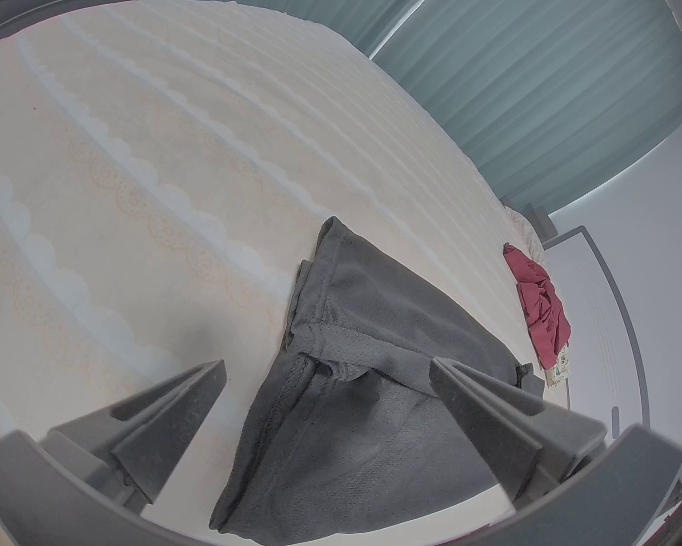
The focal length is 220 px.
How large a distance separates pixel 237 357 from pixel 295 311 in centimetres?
4.3

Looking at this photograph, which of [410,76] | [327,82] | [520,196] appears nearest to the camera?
[327,82]

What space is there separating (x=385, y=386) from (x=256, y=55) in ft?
1.458

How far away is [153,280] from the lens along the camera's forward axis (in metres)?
0.089

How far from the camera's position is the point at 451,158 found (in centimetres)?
71.1

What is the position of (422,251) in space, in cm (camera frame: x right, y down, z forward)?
(10.1, -2.5, 26.6)

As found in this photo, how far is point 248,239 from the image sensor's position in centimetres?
13.2

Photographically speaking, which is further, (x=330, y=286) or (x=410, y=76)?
(x=410, y=76)

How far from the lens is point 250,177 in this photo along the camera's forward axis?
0.490 feet

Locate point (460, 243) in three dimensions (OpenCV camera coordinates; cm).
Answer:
(21.3, -5.1, 37.2)

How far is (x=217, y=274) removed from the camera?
11.3 cm

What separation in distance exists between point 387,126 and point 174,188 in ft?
1.431

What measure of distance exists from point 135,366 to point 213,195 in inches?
4.26

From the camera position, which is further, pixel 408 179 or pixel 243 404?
pixel 408 179

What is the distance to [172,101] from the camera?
123 millimetres

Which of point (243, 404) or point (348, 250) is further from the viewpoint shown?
point (348, 250)

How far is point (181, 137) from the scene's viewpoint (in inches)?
4.78

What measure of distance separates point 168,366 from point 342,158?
250 mm

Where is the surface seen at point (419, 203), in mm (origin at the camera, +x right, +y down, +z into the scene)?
(121, -104, 321)

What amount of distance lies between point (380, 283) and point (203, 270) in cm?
12.8

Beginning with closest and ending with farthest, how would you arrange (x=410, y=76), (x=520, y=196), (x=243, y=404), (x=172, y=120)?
(x=243, y=404) → (x=172, y=120) → (x=410, y=76) → (x=520, y=196)

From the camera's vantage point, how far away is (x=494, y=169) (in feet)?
4.355

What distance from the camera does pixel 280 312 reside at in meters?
0.129
